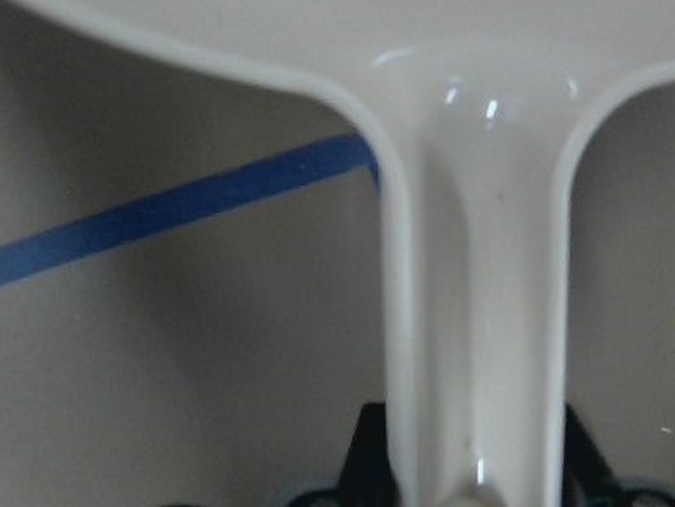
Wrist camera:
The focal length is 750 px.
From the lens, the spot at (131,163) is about 7.2 inches away.
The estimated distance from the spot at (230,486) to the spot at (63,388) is 2.1 inches.
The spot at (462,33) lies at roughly 5.7 inches from the camera.
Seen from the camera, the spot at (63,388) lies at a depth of 8.2 inches.
